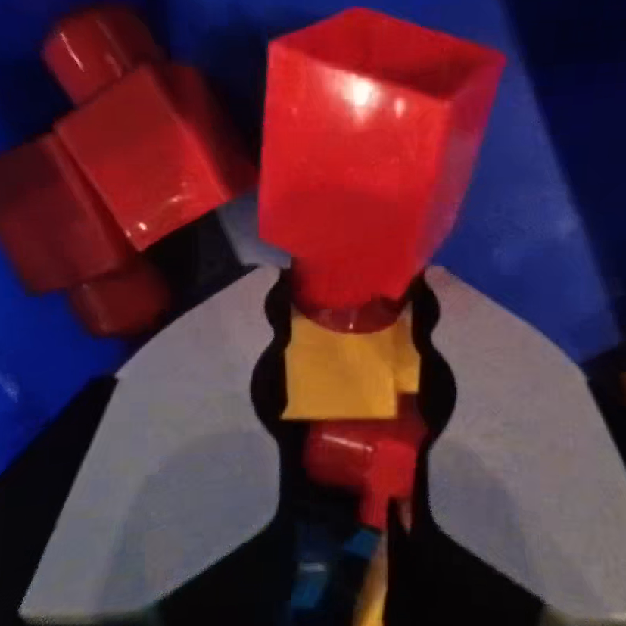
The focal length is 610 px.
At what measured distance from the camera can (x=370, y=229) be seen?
107 millimetres

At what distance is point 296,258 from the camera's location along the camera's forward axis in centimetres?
11.7

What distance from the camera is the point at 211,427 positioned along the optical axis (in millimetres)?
86

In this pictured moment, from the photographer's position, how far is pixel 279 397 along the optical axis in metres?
0.107

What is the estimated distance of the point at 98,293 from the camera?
0.585ft

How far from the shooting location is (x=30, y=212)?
0.168 meters

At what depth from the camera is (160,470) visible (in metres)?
0.080

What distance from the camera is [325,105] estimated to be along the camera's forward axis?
96mm

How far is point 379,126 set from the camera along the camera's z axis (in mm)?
95
